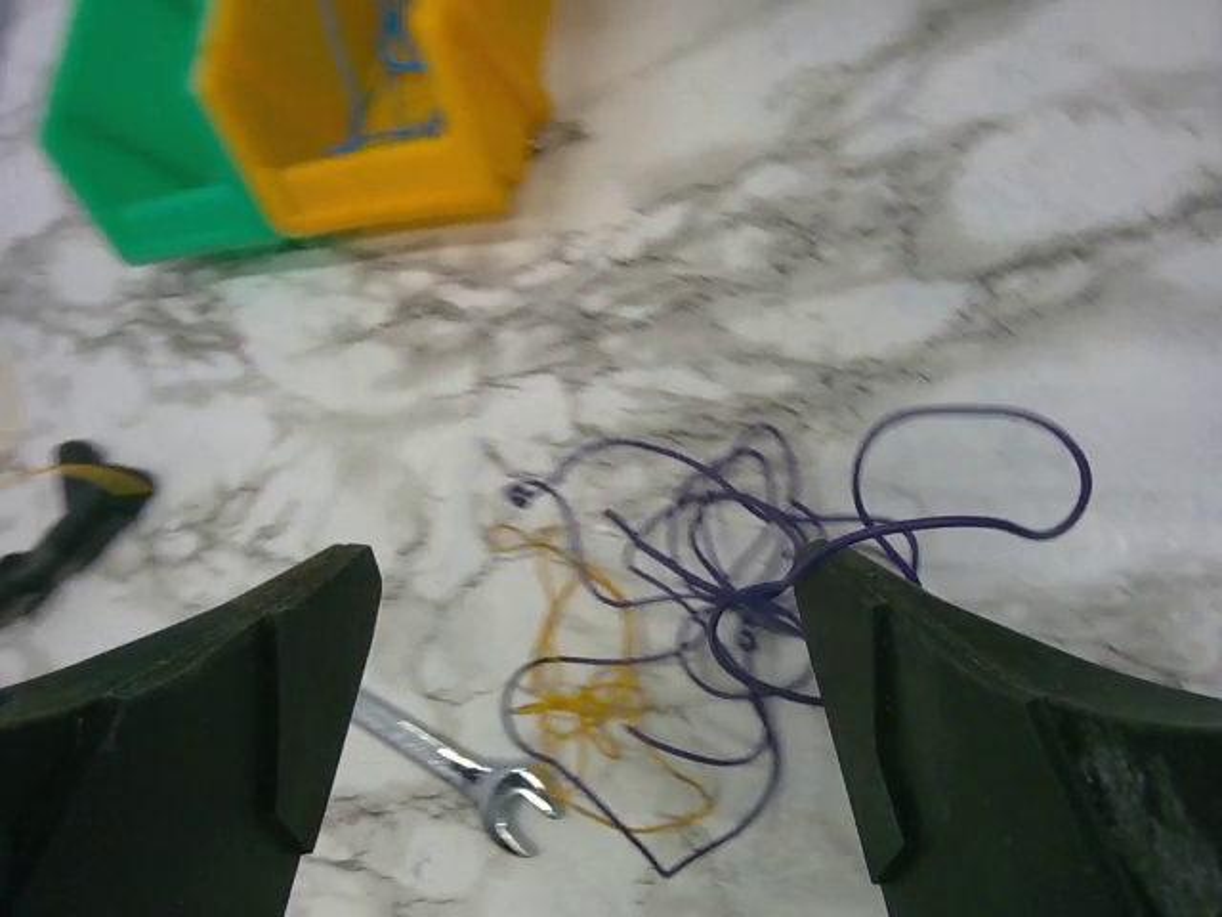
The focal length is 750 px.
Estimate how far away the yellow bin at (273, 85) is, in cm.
30.5
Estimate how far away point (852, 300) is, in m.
0.244
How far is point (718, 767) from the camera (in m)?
0.232
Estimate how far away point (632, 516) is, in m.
0.263
